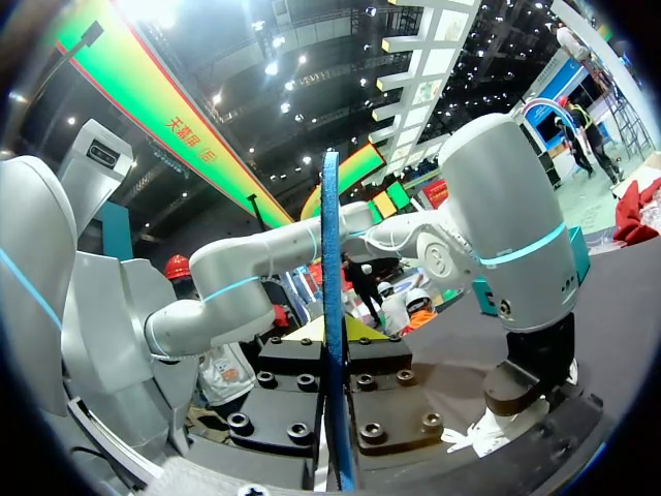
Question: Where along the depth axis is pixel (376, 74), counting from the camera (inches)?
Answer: About 202.9 in.

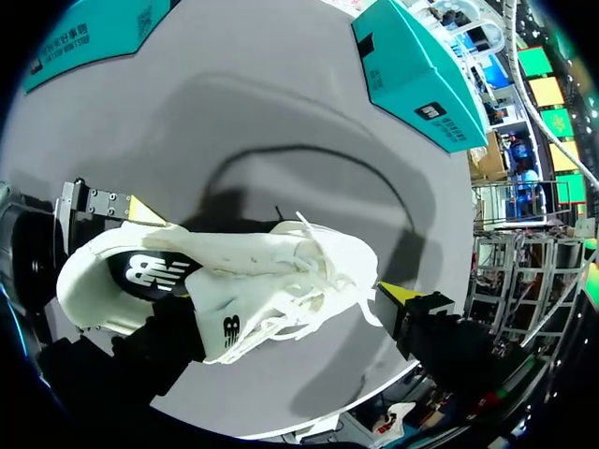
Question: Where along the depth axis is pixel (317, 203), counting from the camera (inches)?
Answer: About 9.6 in.

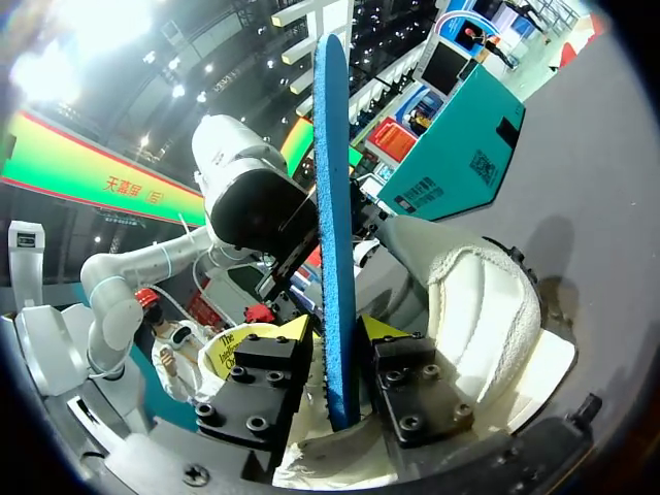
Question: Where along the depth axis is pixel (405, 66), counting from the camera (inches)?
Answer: About 273.8 in.

